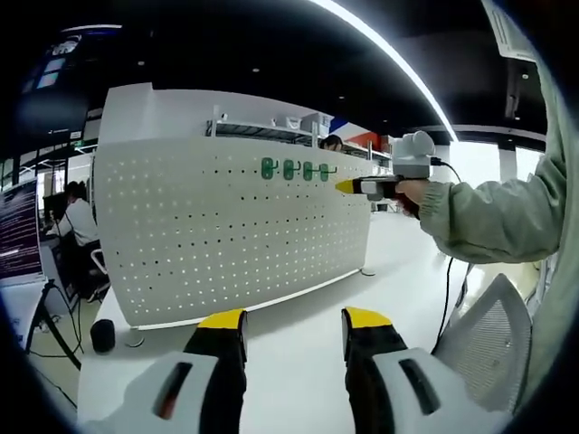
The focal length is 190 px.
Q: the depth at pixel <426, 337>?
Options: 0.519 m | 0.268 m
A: 0.268 m
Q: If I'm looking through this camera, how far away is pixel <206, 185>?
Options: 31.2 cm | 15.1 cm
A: 31.2 cm
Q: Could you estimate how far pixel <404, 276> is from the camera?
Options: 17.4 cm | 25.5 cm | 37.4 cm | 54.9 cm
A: 54.9 cm
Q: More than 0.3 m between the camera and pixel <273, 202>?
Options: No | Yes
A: Yes
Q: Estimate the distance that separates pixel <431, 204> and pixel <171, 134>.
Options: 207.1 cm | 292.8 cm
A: 292.8 cm
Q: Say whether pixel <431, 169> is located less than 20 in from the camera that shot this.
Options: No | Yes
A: Yes
